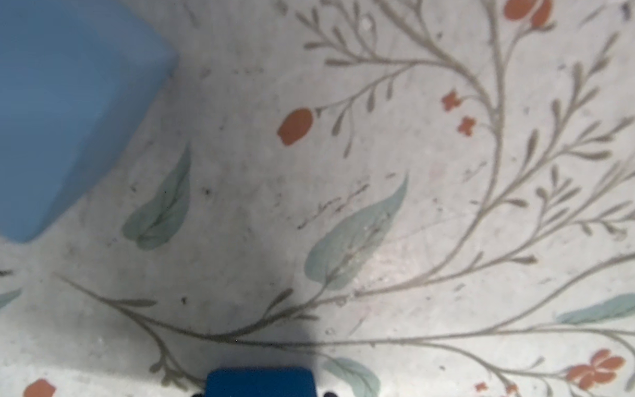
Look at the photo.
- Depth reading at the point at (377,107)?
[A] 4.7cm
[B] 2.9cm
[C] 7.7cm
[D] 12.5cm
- [C] 7.7cm
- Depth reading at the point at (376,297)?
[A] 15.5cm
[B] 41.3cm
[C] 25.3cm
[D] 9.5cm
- [D] 9.5cm
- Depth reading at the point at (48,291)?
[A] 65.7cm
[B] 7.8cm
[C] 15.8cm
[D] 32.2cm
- [B] 7.8cm
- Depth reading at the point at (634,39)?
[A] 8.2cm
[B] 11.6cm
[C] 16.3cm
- [A] 8.2cm
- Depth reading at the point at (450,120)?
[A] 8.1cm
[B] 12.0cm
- [A] 8.1cm
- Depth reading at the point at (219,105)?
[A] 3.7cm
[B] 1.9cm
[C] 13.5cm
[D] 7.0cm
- [D] 7.0cm
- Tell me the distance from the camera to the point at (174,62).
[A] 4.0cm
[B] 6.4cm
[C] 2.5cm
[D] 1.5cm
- [B] 6.4cm
